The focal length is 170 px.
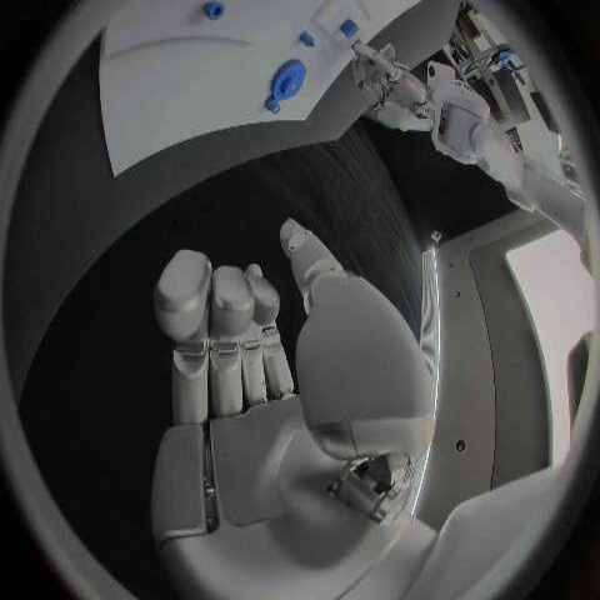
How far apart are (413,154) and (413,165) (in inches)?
5.73

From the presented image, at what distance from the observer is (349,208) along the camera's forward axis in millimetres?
1181

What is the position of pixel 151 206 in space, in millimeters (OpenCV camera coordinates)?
(-226, -118, 195)

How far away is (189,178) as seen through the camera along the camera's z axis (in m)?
0.223

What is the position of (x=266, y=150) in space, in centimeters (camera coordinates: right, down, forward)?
(-6.8, -29.2, 35.0)

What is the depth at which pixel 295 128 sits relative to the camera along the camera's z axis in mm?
340

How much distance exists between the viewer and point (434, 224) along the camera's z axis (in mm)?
2267

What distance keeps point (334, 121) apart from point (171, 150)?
1.755 ft

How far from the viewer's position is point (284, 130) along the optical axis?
31.9cm

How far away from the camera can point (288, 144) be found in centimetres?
39.7

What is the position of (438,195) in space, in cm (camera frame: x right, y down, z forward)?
(234.4, -136.3, 196.9)

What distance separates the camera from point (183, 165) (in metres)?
0.188

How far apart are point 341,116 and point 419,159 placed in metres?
2.512

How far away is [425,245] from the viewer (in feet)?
8.368

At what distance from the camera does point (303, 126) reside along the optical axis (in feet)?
1.171
